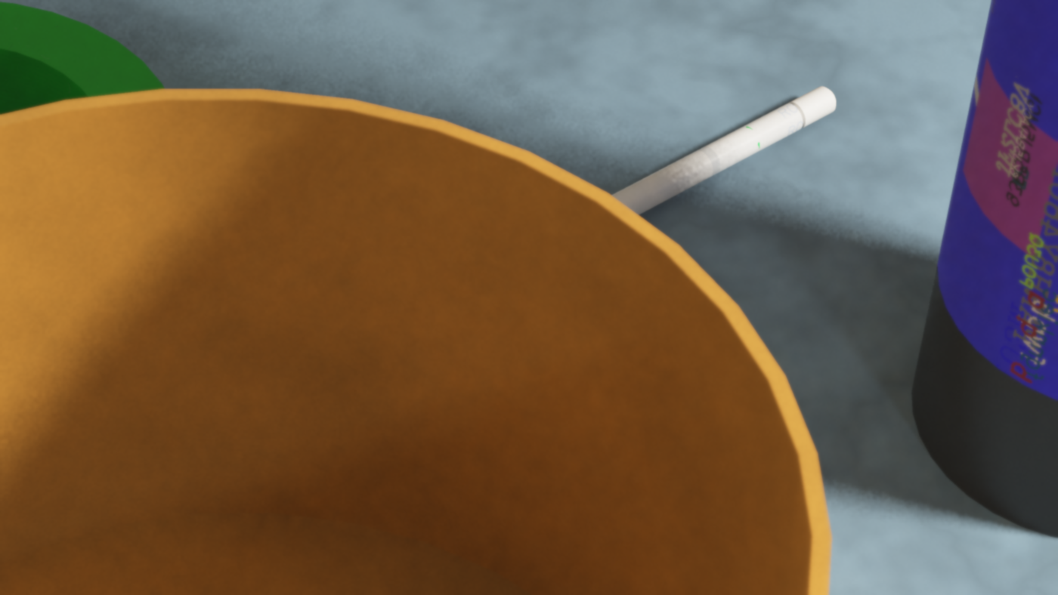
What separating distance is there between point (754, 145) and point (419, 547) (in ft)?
0.499

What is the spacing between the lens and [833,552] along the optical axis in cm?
54.4

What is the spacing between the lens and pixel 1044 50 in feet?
1.566

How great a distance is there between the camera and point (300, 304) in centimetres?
49.9

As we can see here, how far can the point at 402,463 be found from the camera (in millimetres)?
523

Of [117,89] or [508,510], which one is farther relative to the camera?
[117,89]

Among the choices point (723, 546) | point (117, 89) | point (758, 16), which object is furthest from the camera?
point (758, 16)

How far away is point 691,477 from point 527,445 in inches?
1.96

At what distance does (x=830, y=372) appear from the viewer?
0.583m

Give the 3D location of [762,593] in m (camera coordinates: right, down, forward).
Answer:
(0.040, 0.050, 0.437)

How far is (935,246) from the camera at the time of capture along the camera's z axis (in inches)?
24.18

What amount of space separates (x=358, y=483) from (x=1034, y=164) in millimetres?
152

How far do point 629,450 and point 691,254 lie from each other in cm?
13.8

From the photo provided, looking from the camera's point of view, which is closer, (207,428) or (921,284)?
(207,428)

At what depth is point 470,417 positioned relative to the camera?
50.6 centimetres

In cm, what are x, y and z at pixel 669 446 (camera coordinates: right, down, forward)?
(2.5, 2.7, 46.4)

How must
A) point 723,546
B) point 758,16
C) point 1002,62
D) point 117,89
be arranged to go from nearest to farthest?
point 723,546 → point 1002,62 → point 117,89 → point 758,16

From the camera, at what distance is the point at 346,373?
0.510 metres

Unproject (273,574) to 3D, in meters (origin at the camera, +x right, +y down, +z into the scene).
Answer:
(-0.053, 0.057, 0.529)

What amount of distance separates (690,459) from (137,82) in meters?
0.179

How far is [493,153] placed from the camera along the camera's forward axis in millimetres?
458

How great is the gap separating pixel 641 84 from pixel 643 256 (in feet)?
0.697

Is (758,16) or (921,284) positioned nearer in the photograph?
(921,284)
